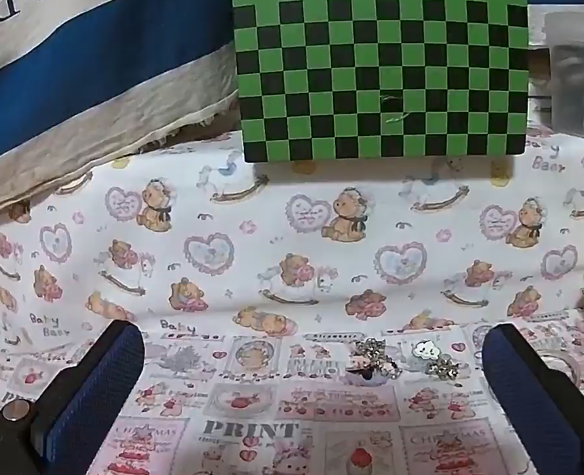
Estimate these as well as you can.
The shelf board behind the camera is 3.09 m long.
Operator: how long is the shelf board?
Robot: The shelf board is 3.09 m long.
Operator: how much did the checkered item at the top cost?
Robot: Can't tell its price from a photo.
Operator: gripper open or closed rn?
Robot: open
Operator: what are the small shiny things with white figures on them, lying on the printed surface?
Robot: look like charms or keychains
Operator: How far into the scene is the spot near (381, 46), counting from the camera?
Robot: Around 197 millimeters.
